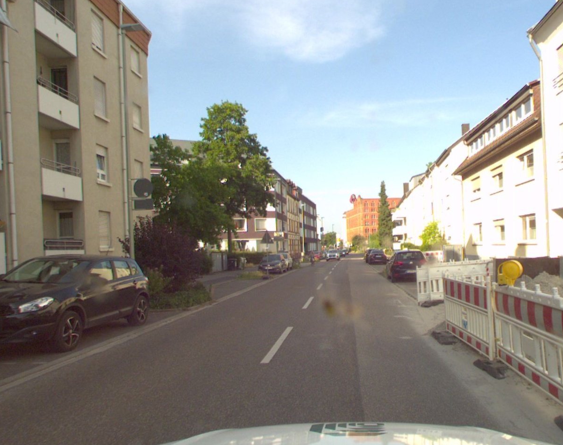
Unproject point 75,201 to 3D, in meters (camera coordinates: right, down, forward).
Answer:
(-7.75, -0.74, 18.89)

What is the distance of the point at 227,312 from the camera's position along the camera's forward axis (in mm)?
12449

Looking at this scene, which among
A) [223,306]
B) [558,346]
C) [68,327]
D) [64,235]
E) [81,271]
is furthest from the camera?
[64,235]

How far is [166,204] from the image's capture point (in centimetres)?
3872

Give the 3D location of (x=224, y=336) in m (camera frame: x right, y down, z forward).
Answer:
(-1.01, 2.13, 8.73)

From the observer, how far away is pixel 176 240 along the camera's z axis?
593 inches

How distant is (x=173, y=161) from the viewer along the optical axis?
36198mm

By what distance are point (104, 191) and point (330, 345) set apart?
15.9 metres

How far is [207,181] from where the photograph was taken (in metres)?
36.6

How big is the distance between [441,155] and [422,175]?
11549mm

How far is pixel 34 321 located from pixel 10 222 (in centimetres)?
861

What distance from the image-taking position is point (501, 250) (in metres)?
22.4

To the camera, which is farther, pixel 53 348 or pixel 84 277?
pixel 84 277

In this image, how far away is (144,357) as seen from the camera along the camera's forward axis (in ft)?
24.0

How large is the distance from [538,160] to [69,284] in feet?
57.5

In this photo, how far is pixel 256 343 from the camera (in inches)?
306

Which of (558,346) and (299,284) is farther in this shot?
(299,284)

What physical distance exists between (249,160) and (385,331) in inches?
1718

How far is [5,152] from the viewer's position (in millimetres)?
15098

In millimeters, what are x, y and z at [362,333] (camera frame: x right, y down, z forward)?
(1521, 1999, 8097)

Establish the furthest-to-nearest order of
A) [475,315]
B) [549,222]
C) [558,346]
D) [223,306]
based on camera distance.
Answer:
[549,222] → [223,306] → [475,315] → [558,346]

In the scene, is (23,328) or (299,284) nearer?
(23,328)

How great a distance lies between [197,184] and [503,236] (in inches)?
953
